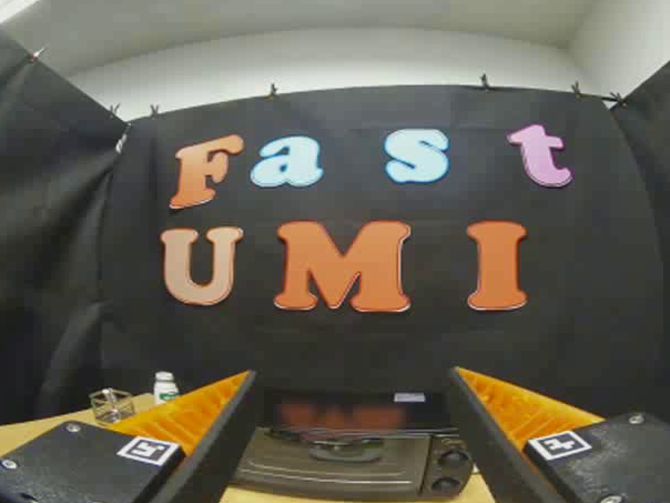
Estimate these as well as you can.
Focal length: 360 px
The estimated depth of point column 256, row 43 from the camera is 176 cm.
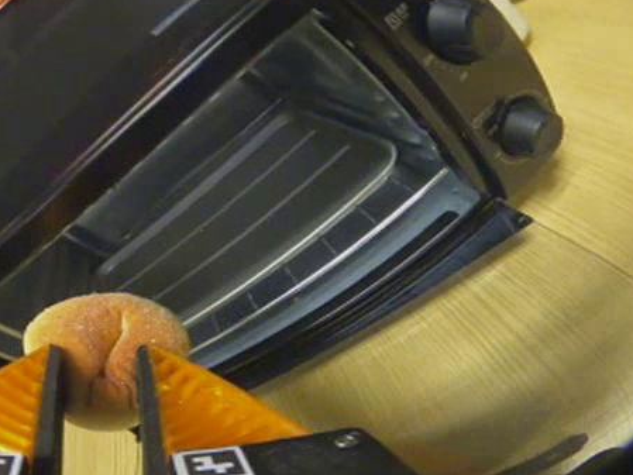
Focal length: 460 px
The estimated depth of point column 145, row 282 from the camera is 33 cm.
